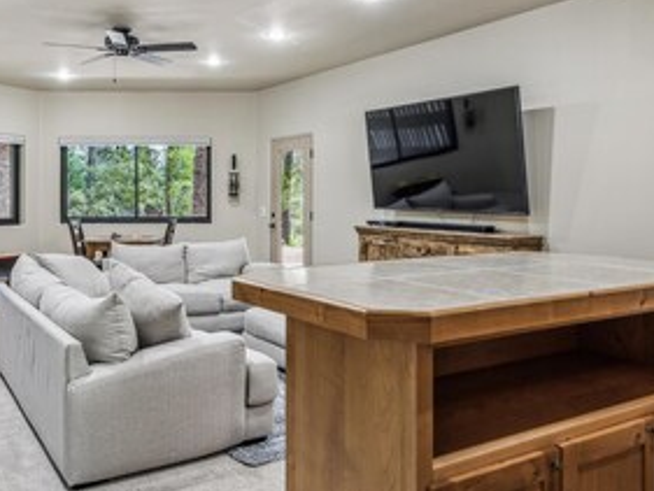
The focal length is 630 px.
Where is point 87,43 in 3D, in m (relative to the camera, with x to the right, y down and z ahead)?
(-2.19, -1.85, 5.30)

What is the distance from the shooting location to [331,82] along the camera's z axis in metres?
7.03

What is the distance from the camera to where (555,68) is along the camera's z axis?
15.8ft

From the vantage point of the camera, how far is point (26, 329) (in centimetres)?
340

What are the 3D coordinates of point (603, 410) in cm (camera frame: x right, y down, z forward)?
(72, 43, 186)

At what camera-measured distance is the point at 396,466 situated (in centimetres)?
146

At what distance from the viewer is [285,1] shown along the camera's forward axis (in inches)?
174

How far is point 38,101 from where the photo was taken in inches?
298

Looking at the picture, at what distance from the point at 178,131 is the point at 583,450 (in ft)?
23.5

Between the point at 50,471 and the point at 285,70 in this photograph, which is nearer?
the point at 50,471

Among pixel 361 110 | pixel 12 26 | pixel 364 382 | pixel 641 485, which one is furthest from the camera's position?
pixel 361 110

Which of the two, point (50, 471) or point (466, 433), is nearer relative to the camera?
point (466, 433)

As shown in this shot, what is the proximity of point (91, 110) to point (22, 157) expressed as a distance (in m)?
1.08

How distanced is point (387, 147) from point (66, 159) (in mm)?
4377

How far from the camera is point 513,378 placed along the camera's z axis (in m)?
2.09

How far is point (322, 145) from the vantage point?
724 cm

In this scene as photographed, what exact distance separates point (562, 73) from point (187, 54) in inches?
133

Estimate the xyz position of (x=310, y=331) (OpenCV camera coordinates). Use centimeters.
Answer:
(-5, 22, 169)

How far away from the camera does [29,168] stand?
24.8ft

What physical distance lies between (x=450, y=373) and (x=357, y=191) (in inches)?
192

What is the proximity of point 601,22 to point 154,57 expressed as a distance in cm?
348

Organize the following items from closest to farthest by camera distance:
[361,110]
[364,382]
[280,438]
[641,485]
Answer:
1. [364,382]
2. [641,485]
3. [280,438]
4. [361,110]
